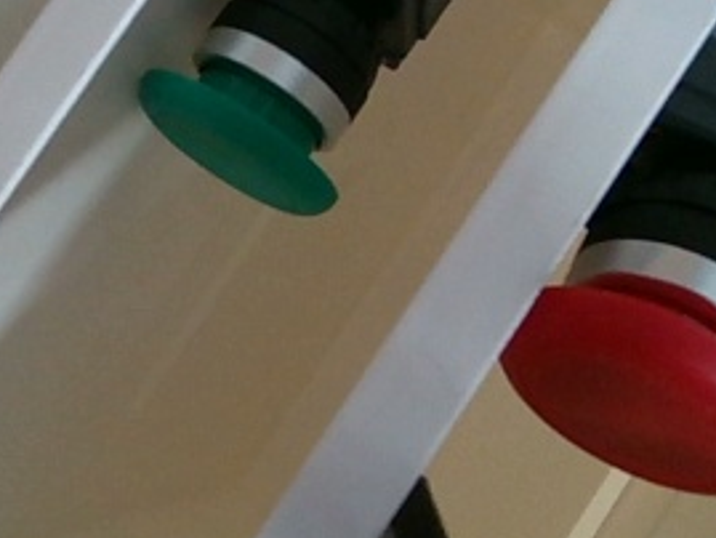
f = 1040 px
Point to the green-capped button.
[278, 86]

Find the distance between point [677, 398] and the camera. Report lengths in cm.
Roughly 13.1 centimeters from the viewpoint.

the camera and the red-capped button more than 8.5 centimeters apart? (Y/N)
Y

